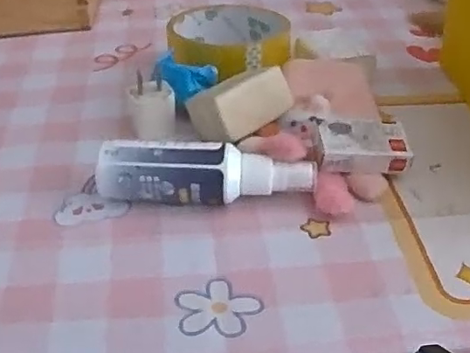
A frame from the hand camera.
<question>If the yellow tape roll were spun around to face directly away from the white bottle at (x=189, y=173), which side of the picture would it be facing, left or right?
A. left B. right</question>
<answer>B</answer>
<question>With left and right reversed by mistake, which of the white bottle at (x=189, y=173) or the yellow tape roll would be picked as 'the one on the right'?
A. the white bottle B. the yellow tape roll</question>
<answer>A</answer>
